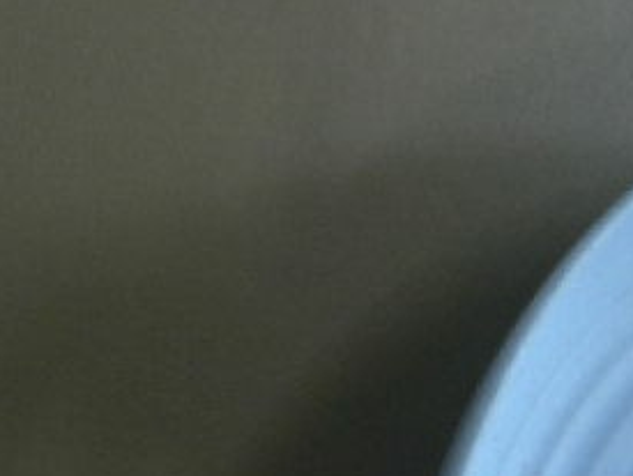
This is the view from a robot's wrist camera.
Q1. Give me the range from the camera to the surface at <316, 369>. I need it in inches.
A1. Approximately 7.5 in

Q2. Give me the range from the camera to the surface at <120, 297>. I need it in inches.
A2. Approximately 7.2 in

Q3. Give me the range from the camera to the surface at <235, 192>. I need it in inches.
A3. Approximately 7.5 in

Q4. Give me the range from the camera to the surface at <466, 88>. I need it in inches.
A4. Approximately 8.0 in

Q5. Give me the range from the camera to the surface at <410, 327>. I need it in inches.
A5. Approximately 7.8 in

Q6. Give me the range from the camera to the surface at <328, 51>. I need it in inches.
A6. Approximately 7.7 in

